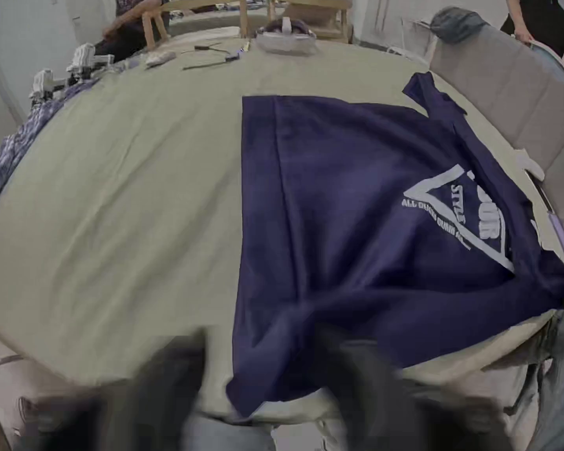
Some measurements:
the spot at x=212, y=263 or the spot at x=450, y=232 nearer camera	The spot at x=212, y=263.
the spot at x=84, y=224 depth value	21 centimeters.
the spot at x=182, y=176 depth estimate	26 centimeters.
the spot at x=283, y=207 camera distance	24 centimeters.
